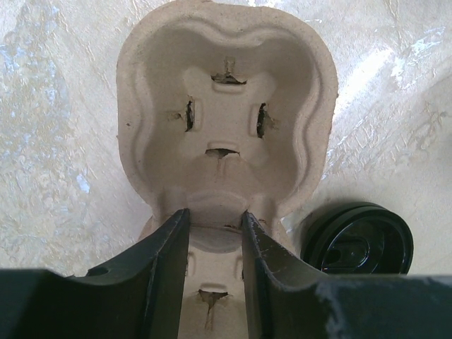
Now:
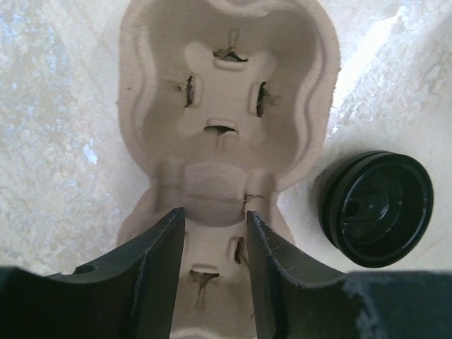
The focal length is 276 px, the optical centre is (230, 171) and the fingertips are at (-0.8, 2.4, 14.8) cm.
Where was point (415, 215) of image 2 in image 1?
[394, 266]
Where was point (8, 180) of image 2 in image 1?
[1, 201]
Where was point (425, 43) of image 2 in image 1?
[416, 102]
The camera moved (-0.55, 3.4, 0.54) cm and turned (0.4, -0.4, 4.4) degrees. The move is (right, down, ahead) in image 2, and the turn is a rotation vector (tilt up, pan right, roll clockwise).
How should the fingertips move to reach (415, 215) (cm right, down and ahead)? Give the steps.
Same point in image 1: (394, 266)
Lens distortion: small
Without the rotation = (394, 266) rotated by (-0.4, 0.4, -4.4) degrees = (404, 256)
Parallax in y = 256 − 215 = 41 px
Pixels from centre = 256 − 171 = 85 px
Depth = (focal length × move down − pixels from centre × move ahead) ÷ parallax = (276 × 3.4 − 85 × 0.54) ÷ 41 = (938.4 − 45.9) ÷ 41 = 892.5 ÷ 41 = 21.8 cm
Right of the camera ≈ 14.8 cm
Down from the camera ≈ 3.5 cm
Offset = (right, down, depth) − fingertips = (14.8, 3.5, 21.8) − (-0.8, 2.4, 14.8) = (15.6, 1.1, 7.0) cm
Between the fingers? no
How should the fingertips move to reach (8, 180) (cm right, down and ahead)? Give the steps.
Same point in image 1: (1, 201)
Lens distortion: small
Without the rotation = (1, 201) rotated by (-0.4, 0.4, -4.4) degrees = (7, 220)
Parallax in y = 220 − 180 = 40 px
Pixels from centre = 220 − 171 = 49 px
Depth = (focal length × move down − pixels from centre × move ahead) ÷ parallax = (276 × 3.4 − 49 × 0.54) ÷ 40 = (938.4 − 26.46) ÷ 40 = 911.94 ÷ 40 = 22.8 cm
Right of the camera ≈ -18.6 cm
Down from the camera ≈ 0.7 cm
Offset = (right, down, depth) − fingertips = (-18.6, 0.7, 22.8) − (-0.8, 2.4, 14.8) = (-17.8, -1.7, 8.0) cm
Between the fingers? no
